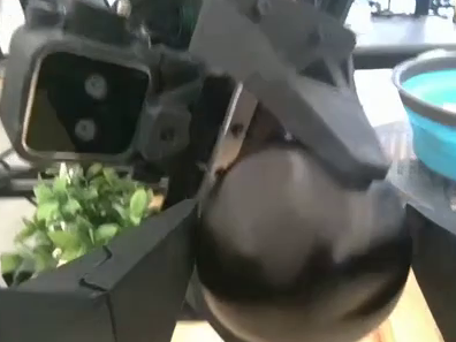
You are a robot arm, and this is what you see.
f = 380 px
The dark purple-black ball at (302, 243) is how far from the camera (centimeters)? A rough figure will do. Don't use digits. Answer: Eight centimetres.
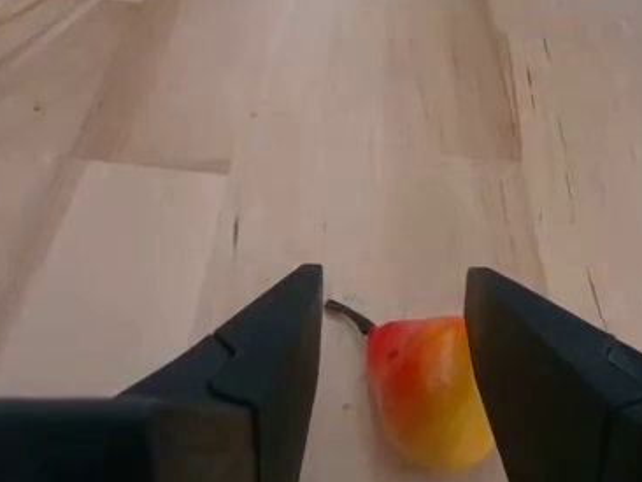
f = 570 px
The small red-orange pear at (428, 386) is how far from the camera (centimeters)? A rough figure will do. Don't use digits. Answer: Eleven centimetres.
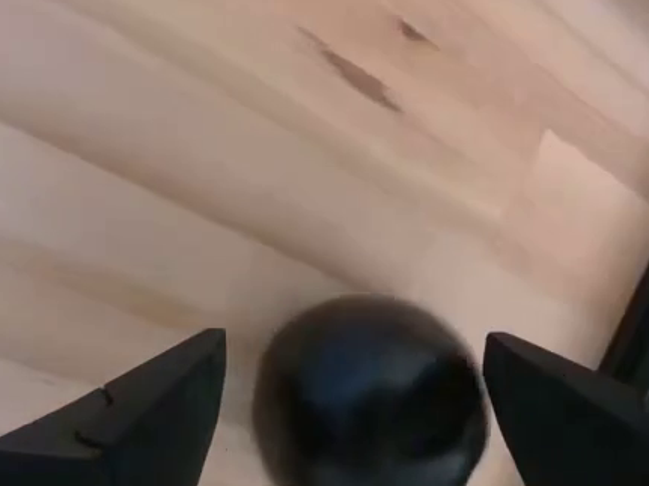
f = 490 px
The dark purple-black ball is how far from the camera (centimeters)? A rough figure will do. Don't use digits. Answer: Ten centimetres.
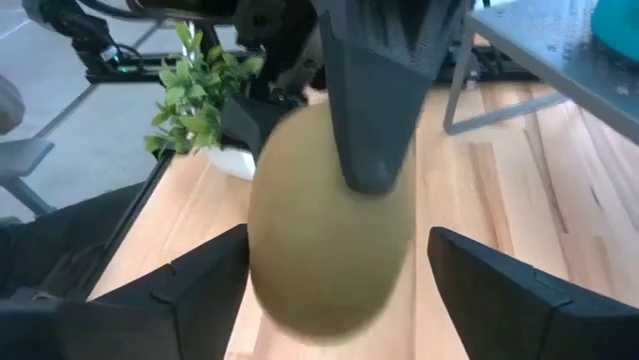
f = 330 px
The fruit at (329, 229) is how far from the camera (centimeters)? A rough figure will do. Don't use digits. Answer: Eight centimetres.
